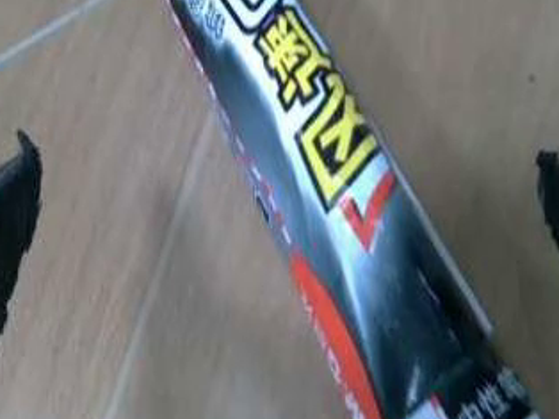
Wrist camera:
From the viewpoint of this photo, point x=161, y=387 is 0.162 m away.
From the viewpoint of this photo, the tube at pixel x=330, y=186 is 0.137 m away.
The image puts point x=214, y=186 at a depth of 0.175 m.
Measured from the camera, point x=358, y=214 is 0.135 m away.
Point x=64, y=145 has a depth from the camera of 0.184 m.
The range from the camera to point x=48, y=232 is 0.177 m.
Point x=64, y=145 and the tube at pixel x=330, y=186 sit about 0.096 m from each other.
